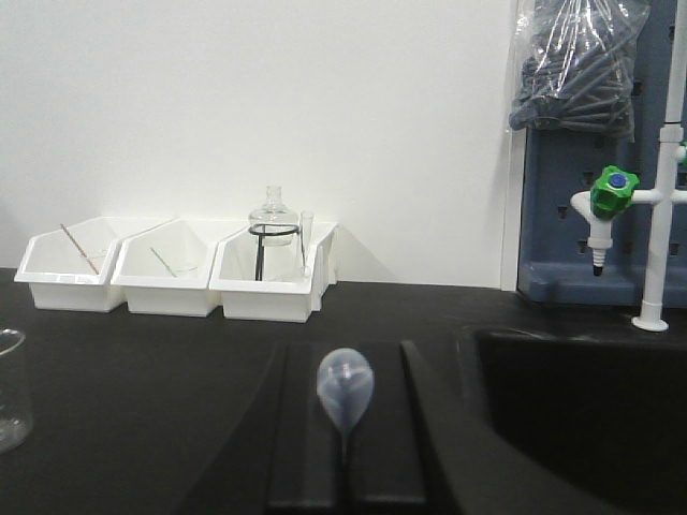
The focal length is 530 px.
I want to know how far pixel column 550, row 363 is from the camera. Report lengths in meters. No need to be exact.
Looks like 0.74m.
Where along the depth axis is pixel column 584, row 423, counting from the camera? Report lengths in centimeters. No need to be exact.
It's 75cm away.
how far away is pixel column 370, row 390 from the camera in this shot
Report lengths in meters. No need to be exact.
The depth is 0.10m.
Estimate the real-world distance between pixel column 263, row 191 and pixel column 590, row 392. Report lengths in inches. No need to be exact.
Somewhere around 25in.
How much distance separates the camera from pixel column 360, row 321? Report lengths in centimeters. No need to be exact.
Estimated at 81cm.
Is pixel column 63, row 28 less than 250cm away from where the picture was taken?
yes
